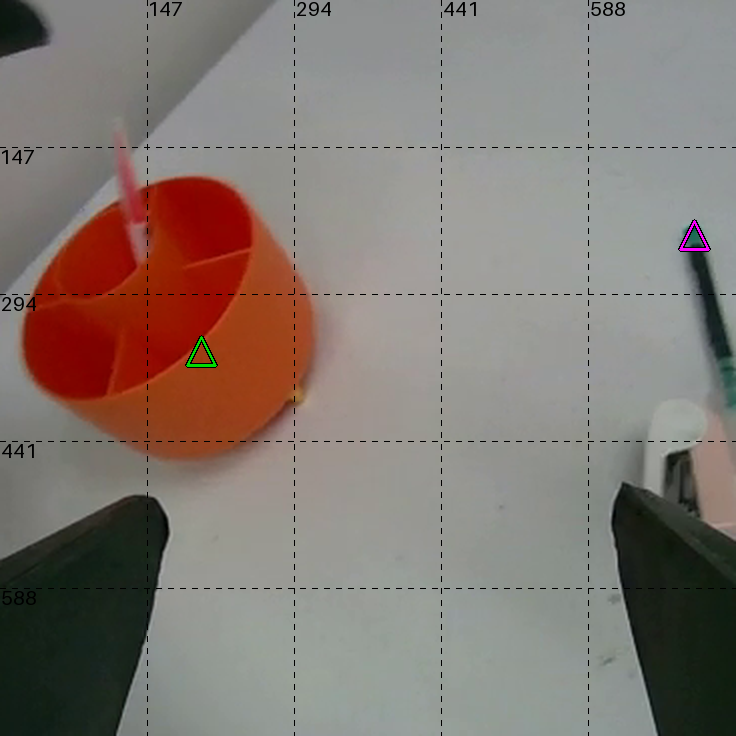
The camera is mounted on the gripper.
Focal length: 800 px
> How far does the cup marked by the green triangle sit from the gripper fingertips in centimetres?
25.6 centimeters
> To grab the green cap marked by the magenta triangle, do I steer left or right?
Right
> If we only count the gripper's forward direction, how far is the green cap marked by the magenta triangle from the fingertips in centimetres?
25.5 centimeters
